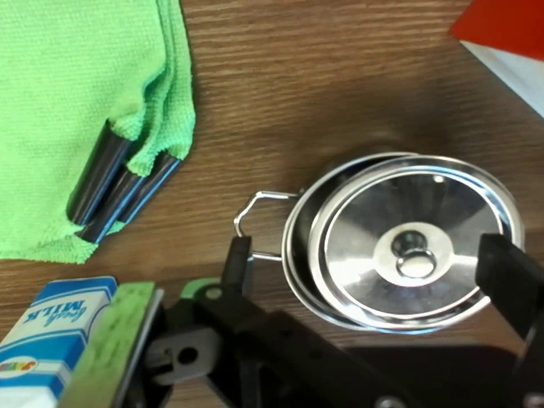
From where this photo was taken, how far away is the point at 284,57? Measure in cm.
19.1 cm
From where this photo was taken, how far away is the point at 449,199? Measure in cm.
16.9 cm
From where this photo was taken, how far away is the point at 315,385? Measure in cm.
7.8 cm
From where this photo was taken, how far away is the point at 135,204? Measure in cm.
21.8 cm
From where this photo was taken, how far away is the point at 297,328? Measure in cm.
9.5 cm
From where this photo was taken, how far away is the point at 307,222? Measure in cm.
18.6 cm
